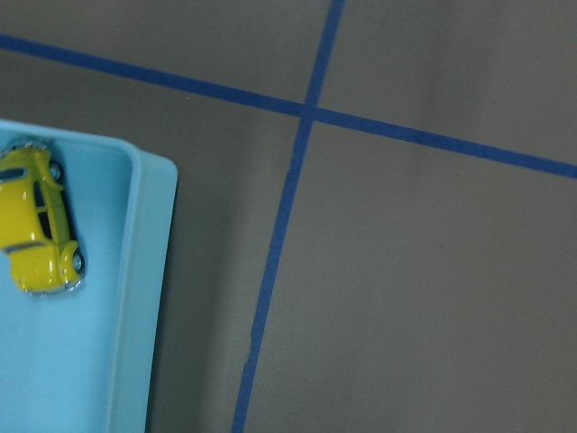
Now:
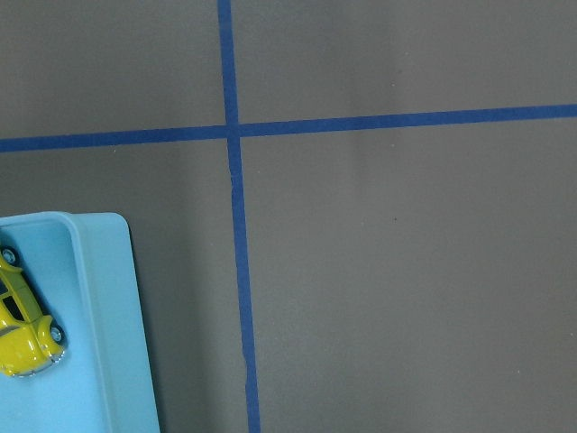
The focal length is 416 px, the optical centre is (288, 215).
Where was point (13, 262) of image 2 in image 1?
[57, 179]
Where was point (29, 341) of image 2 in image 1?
[50, 261]
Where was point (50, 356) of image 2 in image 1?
[65, 282]
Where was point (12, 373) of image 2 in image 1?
[25, 287]
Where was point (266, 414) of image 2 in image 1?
[256, 399]
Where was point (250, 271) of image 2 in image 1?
[283, 256]
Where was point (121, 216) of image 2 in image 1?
[174, 165]
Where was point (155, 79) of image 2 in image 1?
[247, 39]
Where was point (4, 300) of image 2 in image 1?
[40, 215]
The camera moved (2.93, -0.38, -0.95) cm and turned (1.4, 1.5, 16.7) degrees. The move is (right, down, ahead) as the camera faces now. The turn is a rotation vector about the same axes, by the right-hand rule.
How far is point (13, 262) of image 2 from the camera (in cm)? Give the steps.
Same point in image 1: (57, 179)
Lens distortion: small
Without the rotation = (57, 179) rotated by (-1.4, -1.5, -16.7) degrees = (43, 259)
Shift in x = 43 - 13 = 30 px
Pixels from centre = 43 - 288 = -245 px
Depth = (focal length · move right - pixels from centre · move ahead) / shift = (416 · 2.93 - (-245) · (-0.95)) / 30 = (1218.88 - 232.75) / 30 = 986.13 / 30 = 32.9 cm
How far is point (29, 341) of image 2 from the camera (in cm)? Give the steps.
Same point in image 1: (50, 261)
Lens distortion: small
Without the rotation = (50, 261) rotated by (-1.4, -1.5, -16.7) degrees = (60, 341)
Shift in x = 60 - 29 = 31 px
Pixels from centre = 60 - 288 = -228 px
Depth = (focal length · move right - pixels from centre · move ahead) / shift = (416 · 2.93 - (-228) · (-0.95)) / 31 = (1218.88 - 216.6) / 31 = 1002.28 / 31 = 32.3 cm
